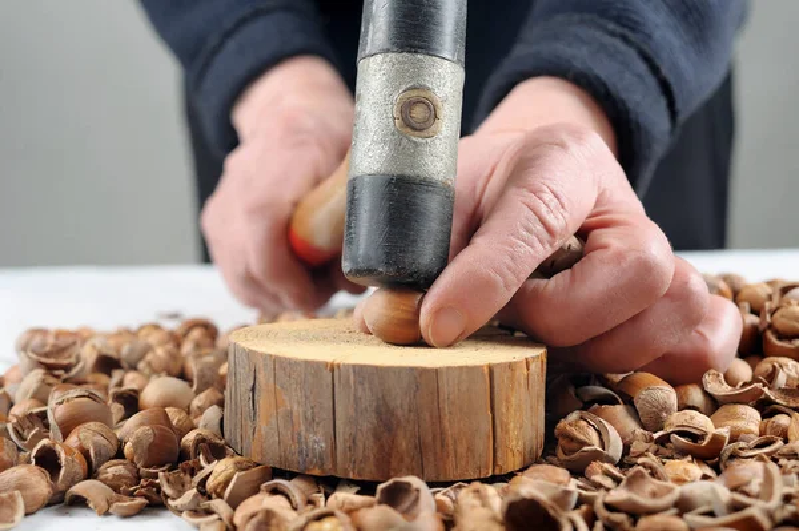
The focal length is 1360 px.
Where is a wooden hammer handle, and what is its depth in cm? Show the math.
Pixel: (321, 220)
Edges: (306, 264), (348, 152)
Apparent size = √((348 - 306)² + (264 - 152)²) = 120 px
True size ≈ 5.0 cm
Depth = focal length · true size / apparent size = 1360 · 5.0 / 120 = 56.7 cm
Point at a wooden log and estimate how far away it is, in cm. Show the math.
Pixel: (384, 402)
Edges: (227, 394), (541, 413)
Apparent size = √((541 - 227)² + (413 - 394)²) = 315 px
True size ≈ 9.4 cm
Depth = focal length · true size / apparent size = 1360 · 9.4 / 315 = 40.6 cm
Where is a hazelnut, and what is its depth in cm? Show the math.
Pixel: (586, 441)
Edges: (555, 435), (621, 447)
Apparent size = √((621 - 555)² + (447 - 435)²) = 67 px
True size ≈ 2.1 cm
Depth = focal length · true size / apparent size = 1360 · 2.1 / 67 = 42.6 cm
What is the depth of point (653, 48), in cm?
58.6
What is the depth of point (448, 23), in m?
0.415
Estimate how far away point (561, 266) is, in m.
0.472
